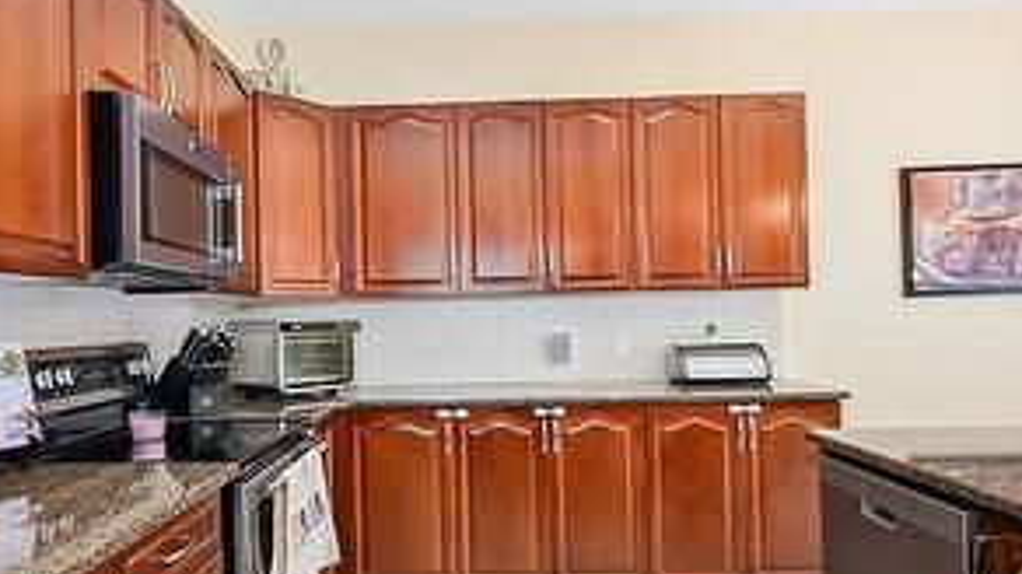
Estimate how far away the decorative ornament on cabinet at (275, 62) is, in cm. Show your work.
Opposite edges: (275, 37), (275, 94)
Physical size ≈ 25.1 cm
Size in the image = 94 − 37 = 57 px
Focal length ≈ 910 px
Depth = focal length × physical size / size in the image = 910 × 25.1 / 57 = 400.7 cm
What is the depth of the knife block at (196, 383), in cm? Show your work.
Opposite edges: (152, 388), (230, 388)
Physical size ≈ 26.1 cm
Size in the image = 230 − 152 = 78 px
Depth = focal length × physical size / size in the image = 910 × 26.1 / 78 = 304.5 cm
